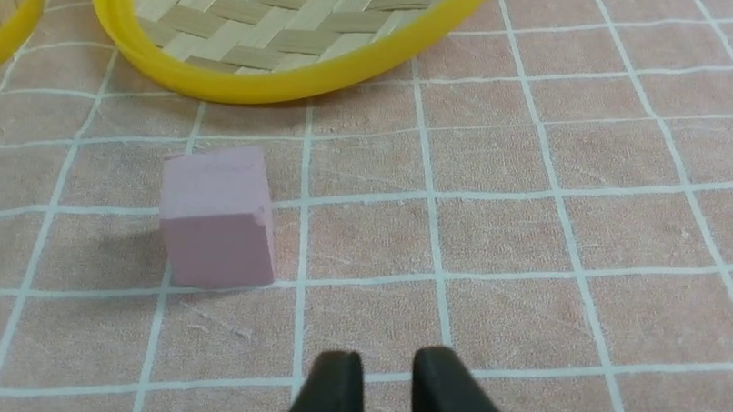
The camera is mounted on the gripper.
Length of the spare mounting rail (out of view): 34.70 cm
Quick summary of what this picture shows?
A pink block sits on a brownish-pink cloth with a pale grid pattern, near a woven item with a yellow rim, with two dark gripper tips at the bottom edge.
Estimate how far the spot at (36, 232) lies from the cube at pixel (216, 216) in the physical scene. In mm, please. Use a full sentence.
The distance from the cube at pixel (216, 216) to the spot at (36, 232) is 86 mm.
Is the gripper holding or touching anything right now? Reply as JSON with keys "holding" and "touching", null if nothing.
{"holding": null, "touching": null}
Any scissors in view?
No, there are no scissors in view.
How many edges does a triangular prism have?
A triangular prism has nine edges.
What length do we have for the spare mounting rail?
The spare mounting rail is 34.70 cm long.
